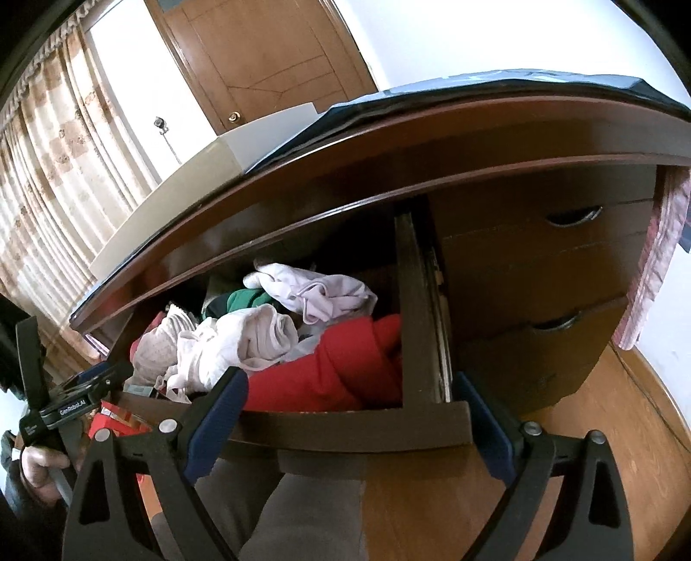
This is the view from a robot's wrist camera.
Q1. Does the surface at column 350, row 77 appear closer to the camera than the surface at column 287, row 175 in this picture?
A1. no

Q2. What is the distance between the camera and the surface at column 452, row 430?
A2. 7.6 cm

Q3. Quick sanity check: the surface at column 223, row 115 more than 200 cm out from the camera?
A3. no

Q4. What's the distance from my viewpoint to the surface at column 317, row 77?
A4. 105.2 cm

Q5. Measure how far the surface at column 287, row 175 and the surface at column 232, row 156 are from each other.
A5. 3.8 cm

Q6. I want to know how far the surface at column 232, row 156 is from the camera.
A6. 12.8 cm

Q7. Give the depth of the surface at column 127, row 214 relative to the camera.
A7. 110.9 cm

